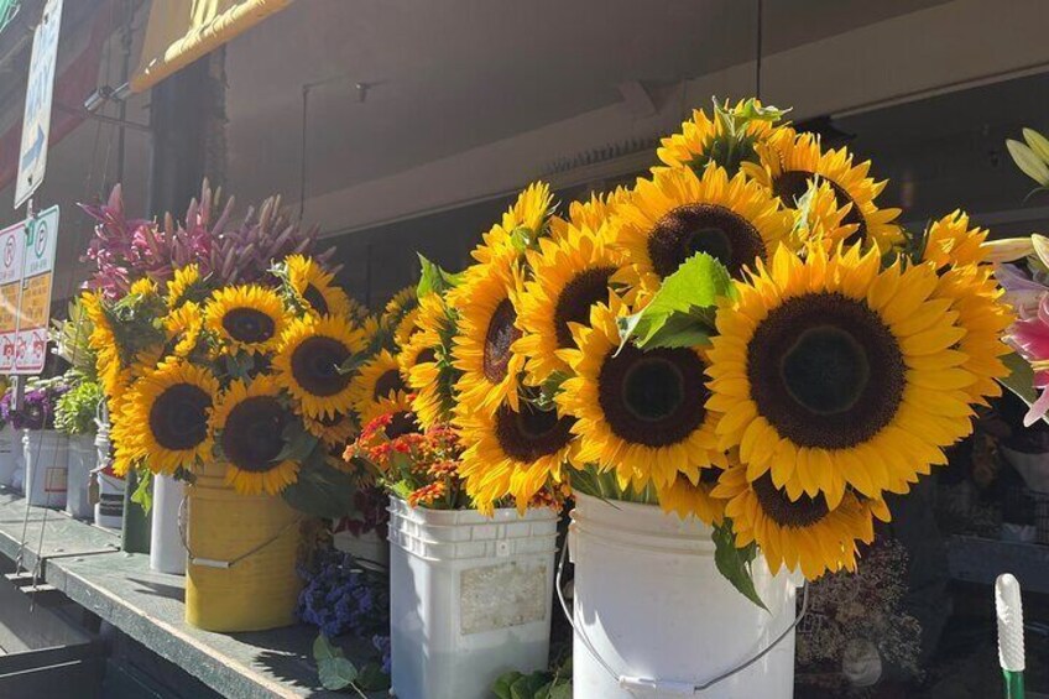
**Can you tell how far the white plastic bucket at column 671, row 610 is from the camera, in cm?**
Approx. 156.9 centimetres.

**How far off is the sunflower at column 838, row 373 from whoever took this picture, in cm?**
Approx. 141.5 centimetres.

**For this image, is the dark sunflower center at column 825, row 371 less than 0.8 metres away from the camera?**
No.

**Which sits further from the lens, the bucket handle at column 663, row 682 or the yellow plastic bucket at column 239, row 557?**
The yellow plastic bucket.

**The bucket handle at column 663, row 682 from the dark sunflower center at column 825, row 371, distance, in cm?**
Approx. 42.6 centimetres.

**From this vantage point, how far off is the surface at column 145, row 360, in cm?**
Approx. 285.3 centimetres.

